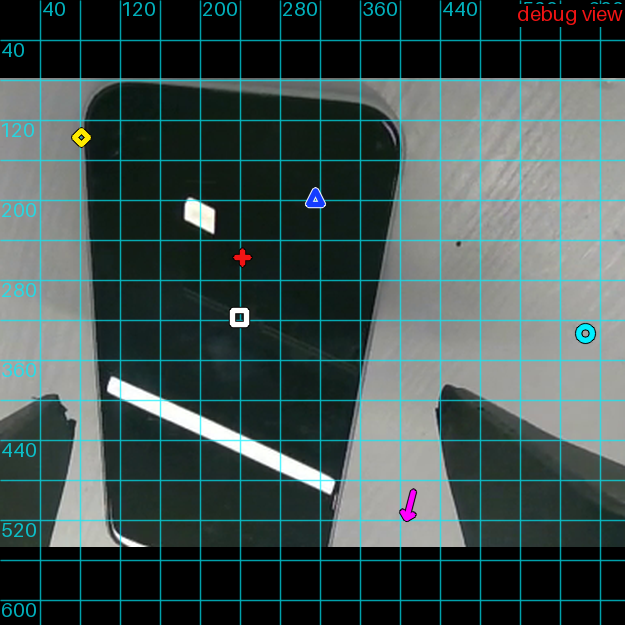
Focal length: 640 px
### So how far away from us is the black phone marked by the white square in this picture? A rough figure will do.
The depth is 16 centimetres.

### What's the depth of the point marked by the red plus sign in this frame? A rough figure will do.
16 centimetres or so.

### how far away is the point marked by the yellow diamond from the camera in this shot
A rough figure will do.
Maybe 14 centimetres.

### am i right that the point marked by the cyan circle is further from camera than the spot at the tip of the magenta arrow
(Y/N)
N.

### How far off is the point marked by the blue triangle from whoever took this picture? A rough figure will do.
It's about 15 centimetres away.

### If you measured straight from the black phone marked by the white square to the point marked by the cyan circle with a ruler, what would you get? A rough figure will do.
I'd say 9 centimetres.

